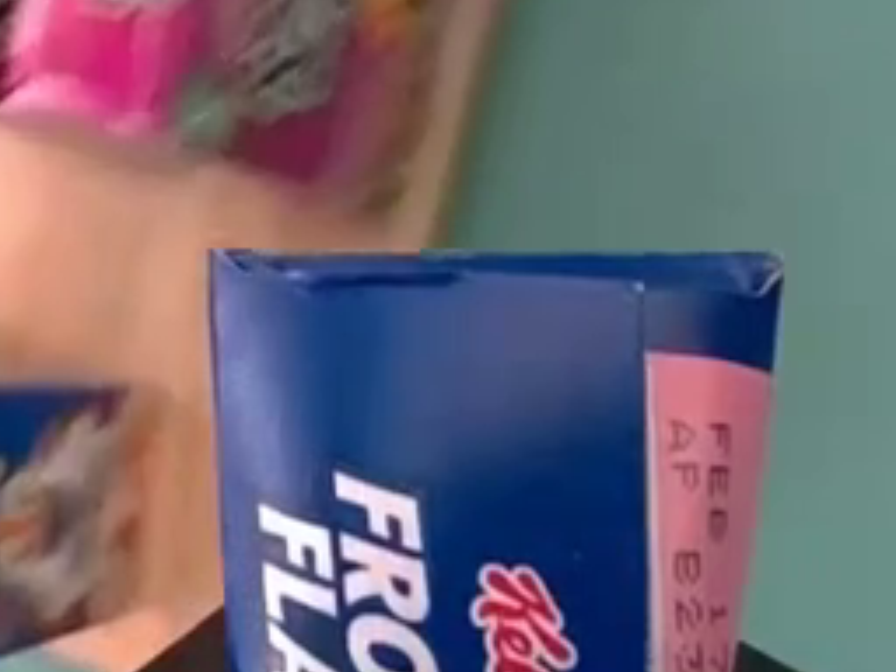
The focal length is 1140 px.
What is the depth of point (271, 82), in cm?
22.4
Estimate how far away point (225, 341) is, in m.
0.078
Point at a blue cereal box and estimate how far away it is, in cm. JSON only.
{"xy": [495, 411], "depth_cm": 7.0}
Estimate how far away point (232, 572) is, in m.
0.080
